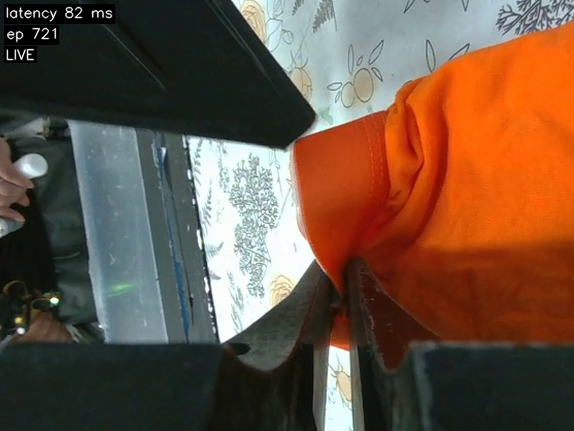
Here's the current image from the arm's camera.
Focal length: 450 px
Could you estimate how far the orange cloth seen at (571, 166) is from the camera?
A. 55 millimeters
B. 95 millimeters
B. 95 millimeters
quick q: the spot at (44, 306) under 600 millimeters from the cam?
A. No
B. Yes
A. No
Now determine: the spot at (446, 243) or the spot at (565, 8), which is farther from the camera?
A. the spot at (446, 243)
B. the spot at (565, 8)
A. the spot at (446, 243)
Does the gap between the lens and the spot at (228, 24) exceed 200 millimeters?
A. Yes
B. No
B. No
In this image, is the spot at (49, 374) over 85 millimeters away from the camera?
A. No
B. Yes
A. No
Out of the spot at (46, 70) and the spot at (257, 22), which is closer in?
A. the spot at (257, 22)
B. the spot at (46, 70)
B. the spot at (46, 70)
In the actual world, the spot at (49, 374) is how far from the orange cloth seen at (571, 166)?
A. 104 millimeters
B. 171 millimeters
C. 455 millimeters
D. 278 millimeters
A. 104 millimeters
